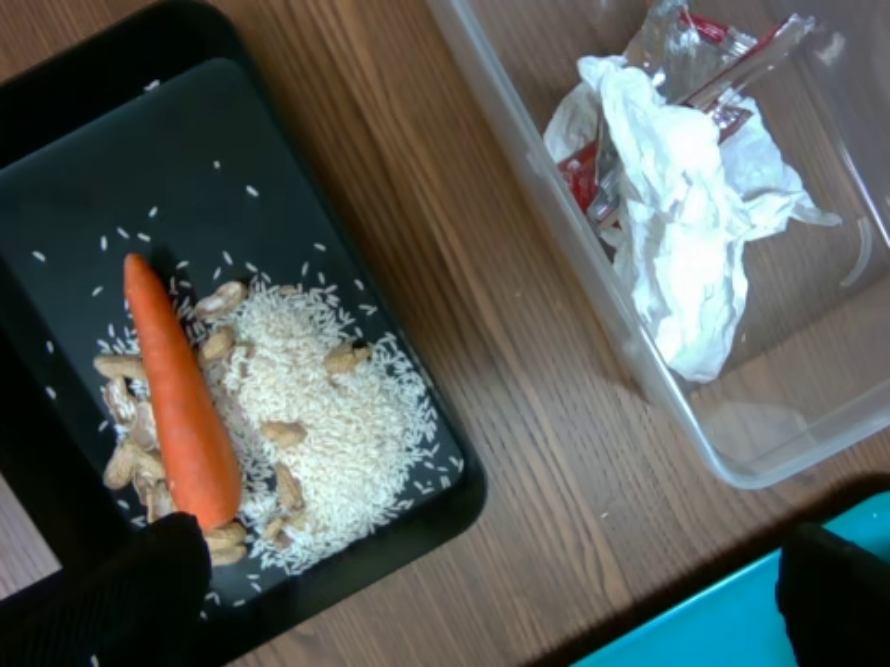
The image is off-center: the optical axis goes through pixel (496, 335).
Q: What are the camera-frame x, y, z coordinates of the carrot, in millimetres? The axes are x right, y down, z forward.
A: [-142, 50, 281]
